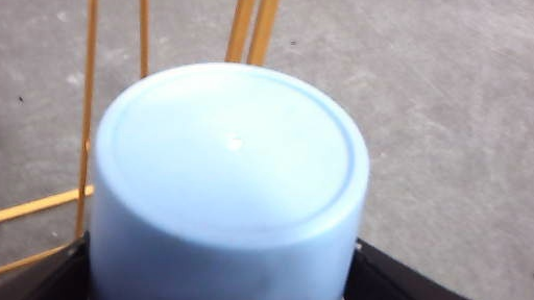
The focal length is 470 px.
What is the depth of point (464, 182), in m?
0.328
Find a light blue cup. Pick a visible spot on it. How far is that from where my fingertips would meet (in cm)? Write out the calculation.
Where the fingertips would meet: at (215, 251), depth ≈ 13.3 cm
Light blue cup: at (232, 168), depth ≈ 9.2 cm
Ahead = object depth - fingertip depth = 9.2 - 13.3 = -4.1 cm
Right of the fingertips ≈ 0.3 cm
Down from the fingertips ≈ -2.4 cm
Distance = √(ahead² + right² + down²) = √((-4.1)² + 0.3² + (-2.4)²) = 4.8 cm
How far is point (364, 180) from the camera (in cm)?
9.6
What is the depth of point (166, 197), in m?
0.085
